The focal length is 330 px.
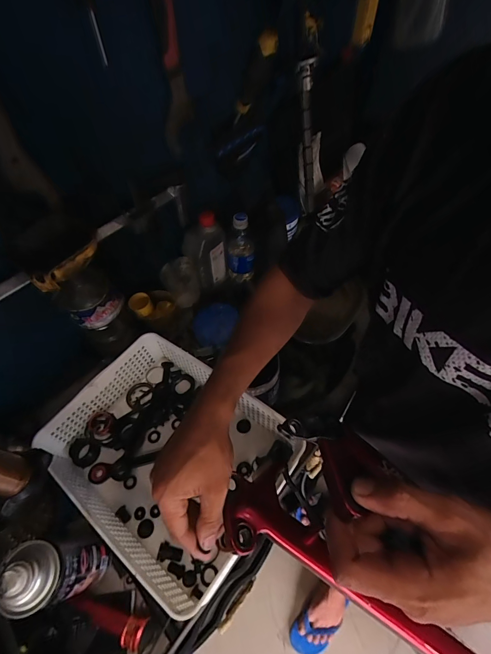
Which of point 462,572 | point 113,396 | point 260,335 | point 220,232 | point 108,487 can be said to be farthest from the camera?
point 220,232

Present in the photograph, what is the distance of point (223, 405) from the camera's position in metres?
0.333

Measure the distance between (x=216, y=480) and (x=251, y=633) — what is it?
1.088m

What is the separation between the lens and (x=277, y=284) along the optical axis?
0.408 m

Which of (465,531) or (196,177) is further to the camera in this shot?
(196,177)

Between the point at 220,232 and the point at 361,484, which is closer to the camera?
the point at 361,484

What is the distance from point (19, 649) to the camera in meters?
0.389

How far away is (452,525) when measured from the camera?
19.9 cm

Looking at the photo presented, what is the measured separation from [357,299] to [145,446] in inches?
18.90

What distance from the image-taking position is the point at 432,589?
0.184 m

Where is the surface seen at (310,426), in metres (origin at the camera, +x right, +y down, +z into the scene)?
(0.050, 0.076, 0.249)

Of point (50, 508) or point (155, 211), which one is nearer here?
point (50, 508)

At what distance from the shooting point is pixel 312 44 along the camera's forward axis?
658 millimetres

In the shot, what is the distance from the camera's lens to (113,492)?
0.490 meters

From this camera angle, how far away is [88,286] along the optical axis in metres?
0.463

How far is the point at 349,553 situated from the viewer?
0.204 meters

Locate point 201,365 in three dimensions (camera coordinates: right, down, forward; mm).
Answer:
(-70, 61, 520)

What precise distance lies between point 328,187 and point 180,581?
2.673 feet

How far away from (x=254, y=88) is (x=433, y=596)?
625 millimetres

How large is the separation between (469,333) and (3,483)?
0.367 metres

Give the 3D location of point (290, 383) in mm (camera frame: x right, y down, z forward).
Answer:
(80, 99, 577)

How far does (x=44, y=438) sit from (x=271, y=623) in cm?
102.9

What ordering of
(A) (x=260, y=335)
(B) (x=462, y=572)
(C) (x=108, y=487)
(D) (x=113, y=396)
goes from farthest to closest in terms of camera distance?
1. (D) (x=113, y=396)
2. (C) (x=108, y=487)
3. (A) (x=260, y=335)
4. (B) (x=462, y=572)
